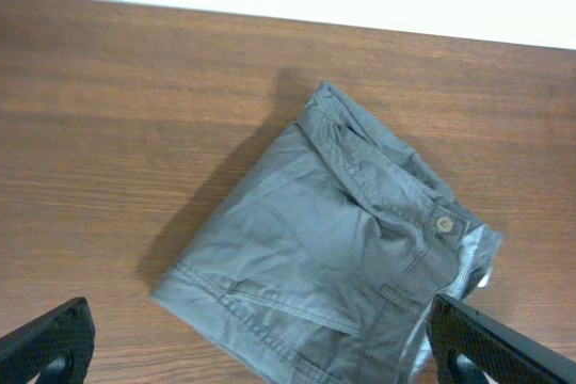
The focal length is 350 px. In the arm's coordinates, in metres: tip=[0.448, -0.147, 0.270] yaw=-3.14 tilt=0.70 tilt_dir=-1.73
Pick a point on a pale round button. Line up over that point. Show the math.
Pale round button: pixel (444, 223)
Spot straight below the gripper: (226, 286)
Error right in the picture ≈ 0.218 m
Error up in the picture ≈ 0.064 m
Picture right, in the arm's axes = (cos(yaw), sin(yaw)) = (cos(-3.14), sin(-3.14)) = (-1.000, -0.002)
Picture up, in the arm's axes = (-sin(yaw), cos(yaw)) = (0.002, -1.000)
Move = error right * picture right + error up * picture up = 0.218 * (-1.000, -0.002) + 0.064 * (0.002, -1.000) = (-0.218, -0.064) m
Goal = tip + move = (0.448, -0.147) + (-0.218, -0.064) = (0.230, -0.211) m
Distance to move = sqrt((-0.218)^2 + (-0.064)^2) = 0.227 m
Lined up already (within 0.02 m)? 0.227 >= 0.02, so no
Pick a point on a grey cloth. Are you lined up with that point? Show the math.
Grey cloth: pixel (341, 235)
Spot straight below the gripper: (226, 286)
Error right in the picture ≈ 0.116 m
Error up in the picture ≈ 0.051 m
Picture right, in the arm's axes = (cos(yaw), sin(yaw)) = (cos(-3.14), sin(-3.14)) = (-1.000, -0.002)
Picture up, in the arm's axes = (-sin(yaw), cos(yaw)) = (0.002, -1.000)
Move = error right * picture right + error up * picture up = 0.116 * (-1.000, -0.002) + 0.051 * (0.002, -1.000) = (-0.116, -0.051) m
Goal = tip + move = (0.448, -0.147) + (-0.116, -0.051) = (0.332, -0.198) m
Distance to move = sqrt((-0.116)^2 + (-0.051)^2) = 0.127 m
Lined up (within 0.02 m)? 0.127 >= 0.02, so no
